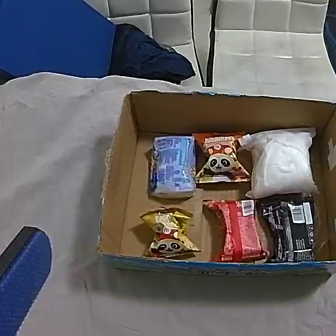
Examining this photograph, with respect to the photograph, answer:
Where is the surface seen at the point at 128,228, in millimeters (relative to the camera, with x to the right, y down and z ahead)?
(-60, 93, 552)

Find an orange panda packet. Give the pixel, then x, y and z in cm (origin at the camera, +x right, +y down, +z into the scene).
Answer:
(219, 158), at (7.7, -1.4, 54.9)

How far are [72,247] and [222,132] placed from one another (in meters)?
0.305

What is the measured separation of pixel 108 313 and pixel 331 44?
5.011 ft

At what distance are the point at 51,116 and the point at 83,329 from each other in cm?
36.6

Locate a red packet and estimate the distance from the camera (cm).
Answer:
(240, 231), 51.1 cm

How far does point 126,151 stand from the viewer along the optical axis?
0.562m

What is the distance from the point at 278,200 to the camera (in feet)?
1.771

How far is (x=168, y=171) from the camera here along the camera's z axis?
55.1 cm

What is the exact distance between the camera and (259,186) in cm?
52.8

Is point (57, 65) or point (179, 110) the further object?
point (57, 65)

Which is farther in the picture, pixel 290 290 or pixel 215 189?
pixel 215 189

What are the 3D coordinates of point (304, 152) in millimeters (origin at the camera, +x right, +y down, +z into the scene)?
(205, -21, 528)

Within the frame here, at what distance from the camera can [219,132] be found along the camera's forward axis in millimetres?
606

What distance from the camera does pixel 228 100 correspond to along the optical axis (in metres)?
0.538

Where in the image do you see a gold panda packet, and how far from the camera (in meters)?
(168, 234), 0.498 meters

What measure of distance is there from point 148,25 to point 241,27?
1.068 ft

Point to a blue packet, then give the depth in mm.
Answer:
(173, 165), 552 mm

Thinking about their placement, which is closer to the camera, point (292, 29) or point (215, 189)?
point (215, 189)

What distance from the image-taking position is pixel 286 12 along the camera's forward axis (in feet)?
3.630

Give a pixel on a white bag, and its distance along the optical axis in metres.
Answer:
(282,165), 0.521 metres

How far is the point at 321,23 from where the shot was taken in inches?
43.92

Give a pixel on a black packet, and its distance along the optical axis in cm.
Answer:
(290, 231), 50.9 cm
